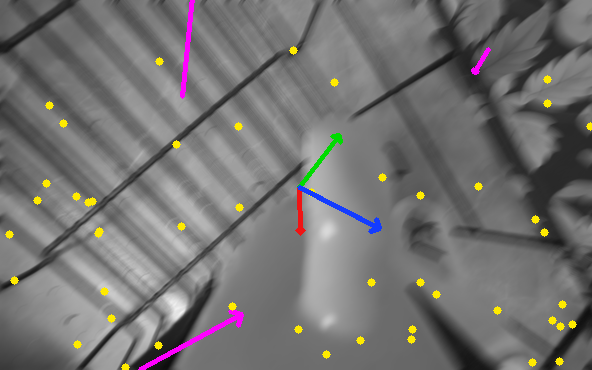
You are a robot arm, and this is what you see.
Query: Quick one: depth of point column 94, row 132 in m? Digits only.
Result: 0.163
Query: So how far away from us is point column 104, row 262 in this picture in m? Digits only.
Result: 0.172
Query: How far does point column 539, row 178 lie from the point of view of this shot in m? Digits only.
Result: 0.270
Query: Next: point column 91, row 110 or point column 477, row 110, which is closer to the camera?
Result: point column 91, row 110
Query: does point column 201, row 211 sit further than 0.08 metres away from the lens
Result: Yep.
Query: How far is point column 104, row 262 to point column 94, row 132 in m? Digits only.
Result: 0.100
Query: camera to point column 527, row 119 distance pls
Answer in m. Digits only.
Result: 0.238
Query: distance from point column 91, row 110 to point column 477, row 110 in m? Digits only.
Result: 0.407
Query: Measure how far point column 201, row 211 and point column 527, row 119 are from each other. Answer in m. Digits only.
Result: 0.362
